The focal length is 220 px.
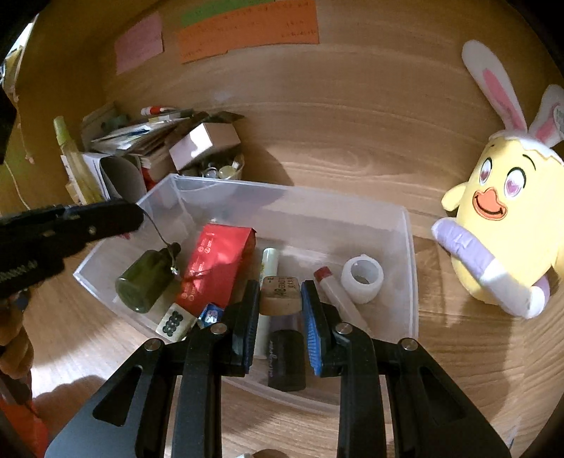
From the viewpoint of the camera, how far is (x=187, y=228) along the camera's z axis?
260 mm

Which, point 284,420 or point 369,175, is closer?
point 284,420

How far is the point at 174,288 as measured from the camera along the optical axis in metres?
0.21

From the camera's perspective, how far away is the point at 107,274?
158 mm

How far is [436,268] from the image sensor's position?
0.641 ft

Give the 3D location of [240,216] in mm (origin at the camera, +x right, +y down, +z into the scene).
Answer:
(-42, -19, 232)

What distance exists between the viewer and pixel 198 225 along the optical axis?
27.0 cm

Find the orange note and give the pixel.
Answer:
(247,30)

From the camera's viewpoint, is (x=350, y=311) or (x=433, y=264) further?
(x=433, y=264)

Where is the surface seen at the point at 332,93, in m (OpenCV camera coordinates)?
(0.062, -0.162, 0.206)

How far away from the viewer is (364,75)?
0.18 metres

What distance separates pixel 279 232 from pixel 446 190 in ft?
0.76

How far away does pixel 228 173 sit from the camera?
0.26 m

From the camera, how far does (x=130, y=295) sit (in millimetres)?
149

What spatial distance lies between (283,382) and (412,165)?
0.880ft

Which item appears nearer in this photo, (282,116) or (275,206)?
(275,206)

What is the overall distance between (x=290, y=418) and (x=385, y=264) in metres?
0.16

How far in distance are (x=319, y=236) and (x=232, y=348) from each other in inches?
6.27
